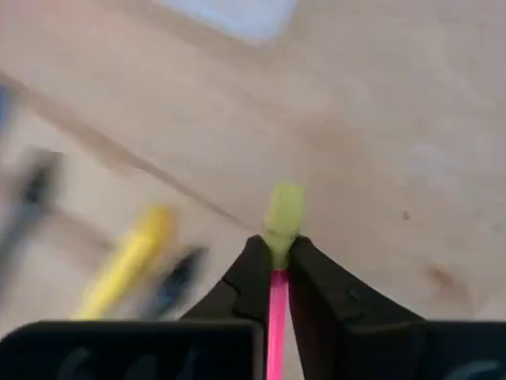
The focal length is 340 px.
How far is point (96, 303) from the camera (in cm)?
18.0
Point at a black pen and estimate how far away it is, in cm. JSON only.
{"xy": [32, 206], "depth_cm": 18.8}
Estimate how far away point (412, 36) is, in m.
0.14
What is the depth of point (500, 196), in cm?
13.6
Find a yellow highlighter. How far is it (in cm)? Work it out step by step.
Position in the image: (143, 242)
Endpoints: (114, 257), (138, 277)
Size in pixels = √((138 - 114)² + (277 - 257)²) = 31 px
True size ≈ 1.6 cm
Distance = focal length · true size / size in pixels = 340 · 1.6 / 31 = 17.5 cm
